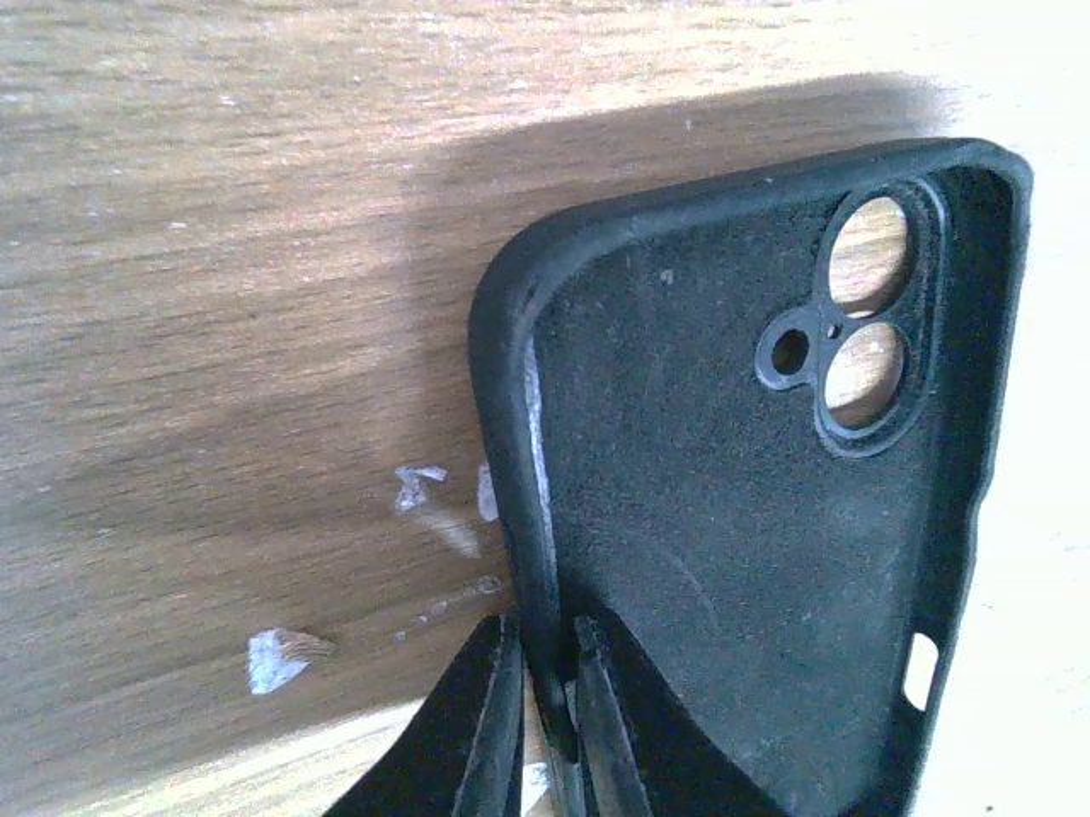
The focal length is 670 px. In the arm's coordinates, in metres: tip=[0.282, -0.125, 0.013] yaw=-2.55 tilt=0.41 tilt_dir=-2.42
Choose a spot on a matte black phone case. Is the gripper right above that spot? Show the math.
Matte black phone case: at (687, 497)
Spot straight below the gripper: (547, 655)
Offset right in the image ~ 0.019 m
Offset up in the image ~ 0.022 m
Image right, in the arm's axes = (cos(yaw), sin(yaw)) = (cos(-2.55), sin(-2.55)) = (-0.830, -0.558)
Image up, in the arm's axes = (-sin(yaw), cos(yaw)) = (0.558, -0.830)
Move = offset right * image right + offset up * image up = 0.019 * (-0.830, -0.558) + 0.022 * (0.558, -0.830) = (-0.003, -0.029) m
Goal = tip + move = (0.282, -0.125) + (-0.003, -0.029) = (0.279, -0.154) m
Distance to move = sqrt((-0.003)**2 + (-0.029)**2) = 0.029 m
Lined up (within 0.02 m)? 0.029 >= 0.02, so no
